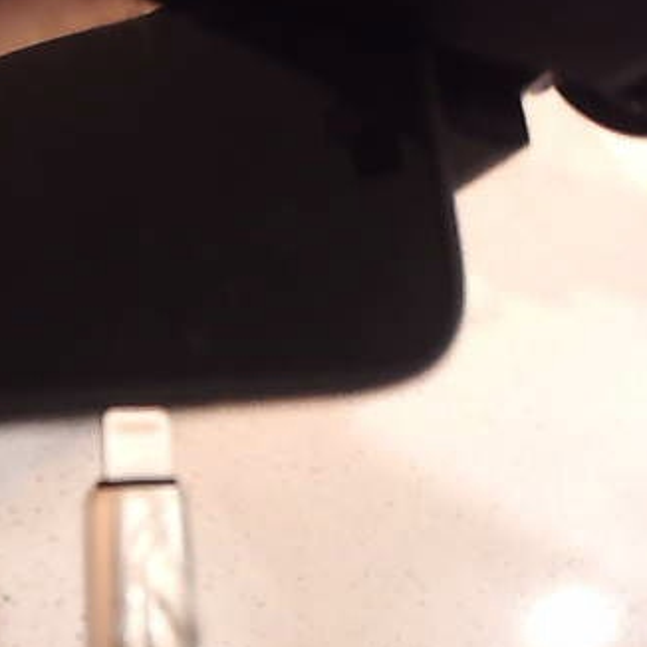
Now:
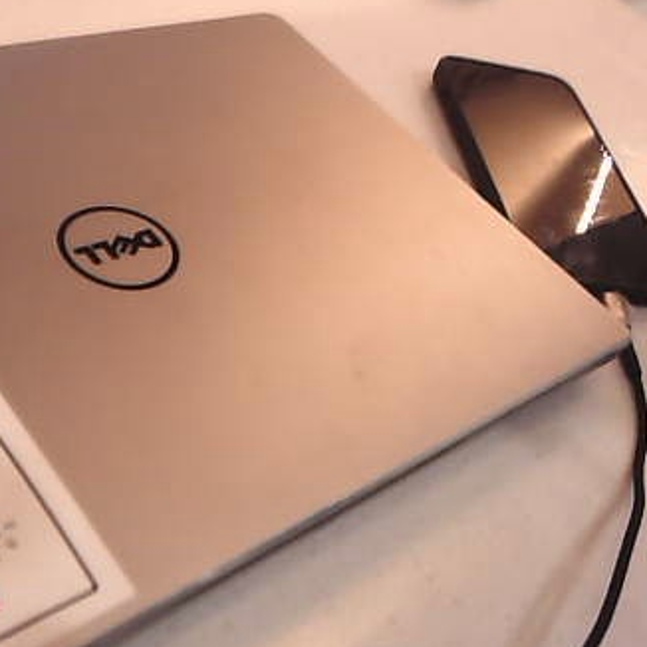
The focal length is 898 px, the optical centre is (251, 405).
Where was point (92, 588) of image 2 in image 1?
out of view
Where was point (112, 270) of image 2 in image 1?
out of view
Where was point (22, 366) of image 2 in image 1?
out of view
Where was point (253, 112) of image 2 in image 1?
out of view
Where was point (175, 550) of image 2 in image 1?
out of view
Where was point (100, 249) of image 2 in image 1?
out of view
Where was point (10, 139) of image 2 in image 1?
out of view
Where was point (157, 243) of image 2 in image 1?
out of view
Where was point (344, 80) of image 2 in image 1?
out of view
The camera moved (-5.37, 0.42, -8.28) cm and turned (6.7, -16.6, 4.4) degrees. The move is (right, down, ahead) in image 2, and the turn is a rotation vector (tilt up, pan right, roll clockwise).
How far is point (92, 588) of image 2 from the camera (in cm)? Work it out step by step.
Same point in image 1: out of view, so can't triangulate
Estimated depth: about 21.7 cm
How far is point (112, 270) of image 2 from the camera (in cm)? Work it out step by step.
Same point in image 1: out of view, so can't triangulate
Estimated depth: about 28.9 cm
